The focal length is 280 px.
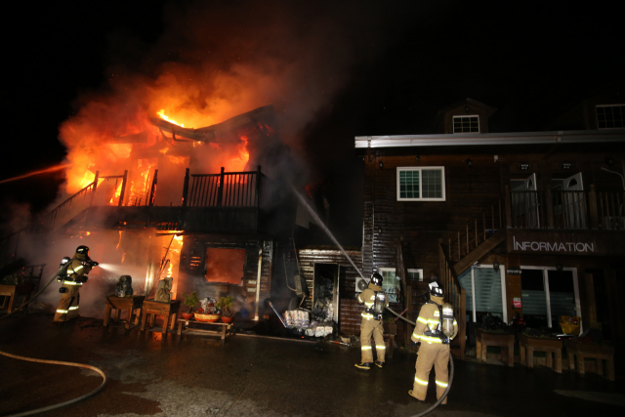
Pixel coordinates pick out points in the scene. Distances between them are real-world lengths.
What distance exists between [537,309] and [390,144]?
7.39 metres

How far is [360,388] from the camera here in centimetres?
523

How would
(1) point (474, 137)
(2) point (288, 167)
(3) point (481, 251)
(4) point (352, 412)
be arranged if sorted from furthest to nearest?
(2) point (288, 167) > (1) point (474, 137) > (3) point (481, 251) > (4) point (352, 412)

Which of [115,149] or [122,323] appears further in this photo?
[115,149]

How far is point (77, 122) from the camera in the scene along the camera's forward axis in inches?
614

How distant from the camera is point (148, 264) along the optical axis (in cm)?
1264

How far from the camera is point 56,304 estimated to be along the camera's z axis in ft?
37.3

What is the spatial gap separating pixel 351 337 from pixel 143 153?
46.7 ft

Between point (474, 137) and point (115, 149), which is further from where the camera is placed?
point (115, 149)

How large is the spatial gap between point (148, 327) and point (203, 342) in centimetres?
213

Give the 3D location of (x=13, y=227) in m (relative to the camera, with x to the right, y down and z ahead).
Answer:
(-14.42, 0.89, 13.49)

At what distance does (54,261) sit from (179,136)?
809 centimetres

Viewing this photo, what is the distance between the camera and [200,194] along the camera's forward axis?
11875mm

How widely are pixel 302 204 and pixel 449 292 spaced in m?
8.09

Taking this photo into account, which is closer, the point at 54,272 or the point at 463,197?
the point at 463,197

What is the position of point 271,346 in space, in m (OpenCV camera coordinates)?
(-1.07, 3.62, 7.36)

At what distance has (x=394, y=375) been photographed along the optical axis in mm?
5910

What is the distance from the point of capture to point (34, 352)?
6062mm

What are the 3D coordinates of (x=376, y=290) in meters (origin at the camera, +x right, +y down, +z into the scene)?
(1.51, 1.94, 6.63)

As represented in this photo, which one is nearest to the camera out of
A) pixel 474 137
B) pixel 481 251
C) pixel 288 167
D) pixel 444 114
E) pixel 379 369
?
pixel 379 369

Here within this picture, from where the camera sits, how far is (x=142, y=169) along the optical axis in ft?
50.4

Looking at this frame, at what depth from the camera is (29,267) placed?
39.3 feet

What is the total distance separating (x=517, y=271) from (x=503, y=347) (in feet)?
10.3
